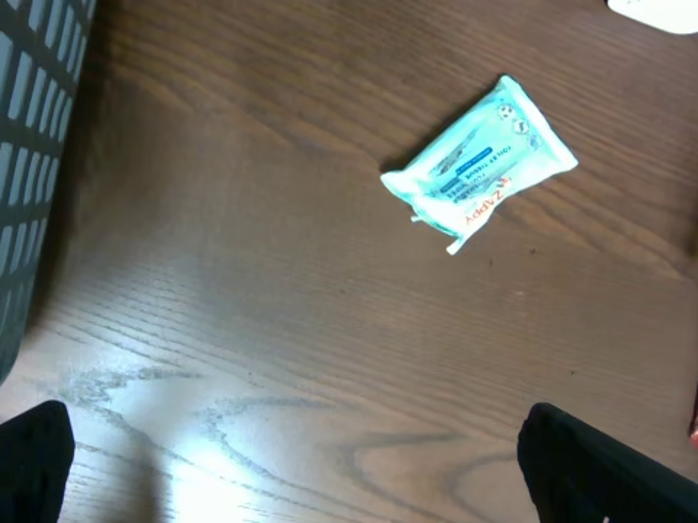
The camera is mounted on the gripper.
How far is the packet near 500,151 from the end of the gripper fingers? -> 31.1 centimetres.
